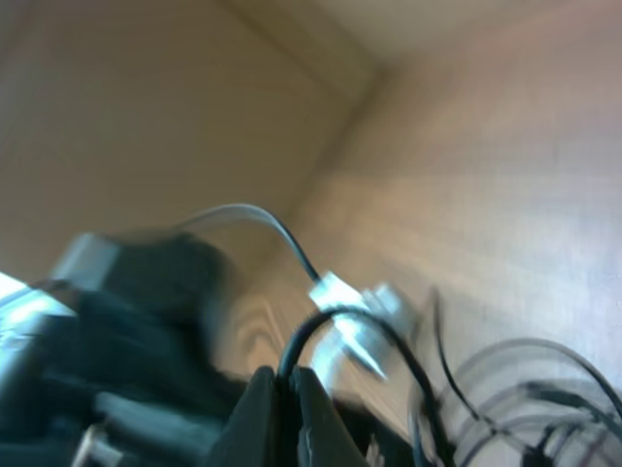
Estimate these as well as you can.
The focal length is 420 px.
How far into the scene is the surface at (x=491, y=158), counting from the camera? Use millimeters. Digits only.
471
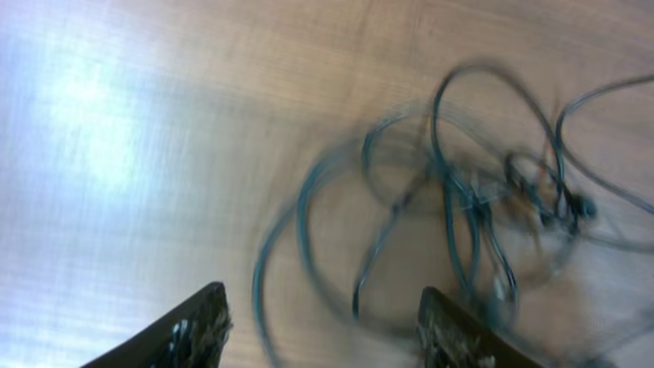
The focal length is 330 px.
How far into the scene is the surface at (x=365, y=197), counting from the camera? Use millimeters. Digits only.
209
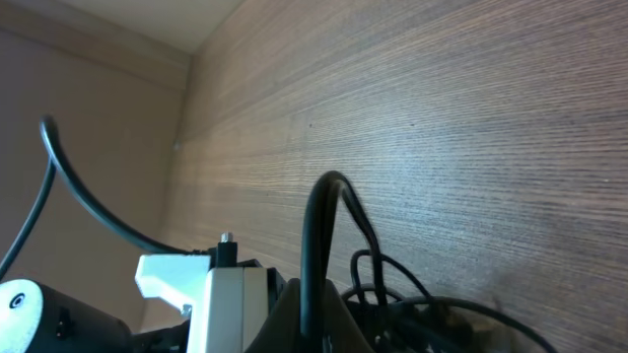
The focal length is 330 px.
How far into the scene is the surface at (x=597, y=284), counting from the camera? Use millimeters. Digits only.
162
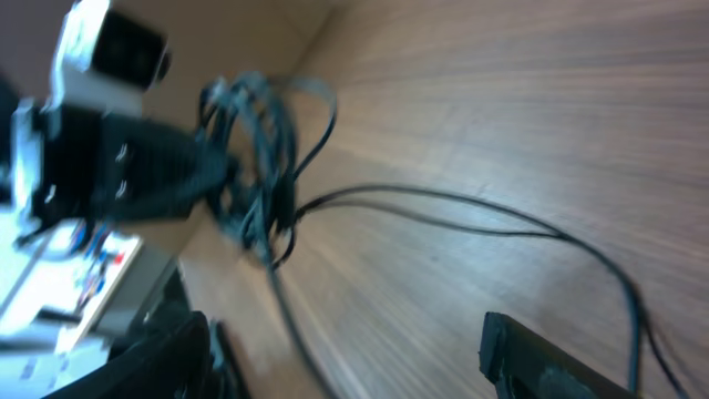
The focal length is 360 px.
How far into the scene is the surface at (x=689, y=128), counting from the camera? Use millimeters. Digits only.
252
